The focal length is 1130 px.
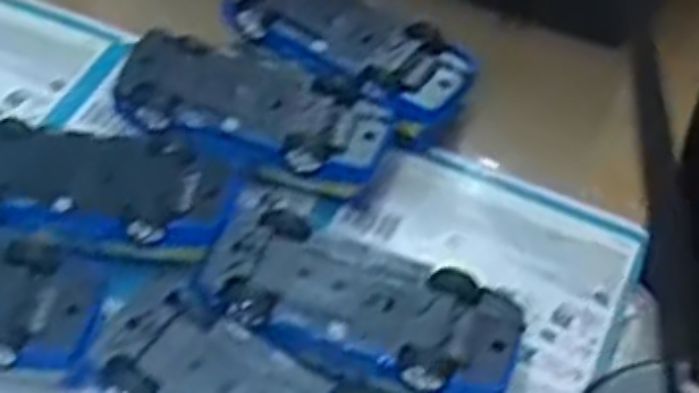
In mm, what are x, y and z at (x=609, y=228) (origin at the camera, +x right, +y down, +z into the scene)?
(123, 15, 539)

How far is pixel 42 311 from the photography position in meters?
0.448

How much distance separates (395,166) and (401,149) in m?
0.011

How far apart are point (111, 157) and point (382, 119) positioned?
12.6 centimetres

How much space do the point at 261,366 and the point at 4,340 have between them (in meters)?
0.101

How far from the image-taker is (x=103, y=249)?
1.579ft

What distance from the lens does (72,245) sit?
0.482 meters

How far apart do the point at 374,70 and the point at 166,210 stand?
131 millimetres

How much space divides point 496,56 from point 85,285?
0.292 meters

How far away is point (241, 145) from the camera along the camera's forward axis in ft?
1.674

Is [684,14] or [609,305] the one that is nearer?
[609,305]

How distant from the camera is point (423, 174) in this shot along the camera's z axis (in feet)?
1.818

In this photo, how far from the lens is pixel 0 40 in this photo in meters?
0.608

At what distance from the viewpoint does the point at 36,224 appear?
0.482 meters

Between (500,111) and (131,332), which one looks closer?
(131,332)

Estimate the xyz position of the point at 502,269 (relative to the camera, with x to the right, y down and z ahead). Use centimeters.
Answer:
(7.1, 3.4, 52.6)

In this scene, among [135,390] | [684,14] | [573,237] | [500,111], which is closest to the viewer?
[135,390]

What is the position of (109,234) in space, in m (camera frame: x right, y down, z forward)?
(-0.103, 0.016, 0.480)

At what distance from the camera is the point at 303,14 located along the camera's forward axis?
568mm

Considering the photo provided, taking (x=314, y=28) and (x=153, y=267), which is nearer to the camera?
(x=153, y=267)

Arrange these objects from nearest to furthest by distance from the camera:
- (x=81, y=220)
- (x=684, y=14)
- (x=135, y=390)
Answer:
(x=135, y=390), (x=81, y=220), (x=684, y=14)

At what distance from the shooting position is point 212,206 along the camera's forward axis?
0.493 meters

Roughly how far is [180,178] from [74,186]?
0.151 ft
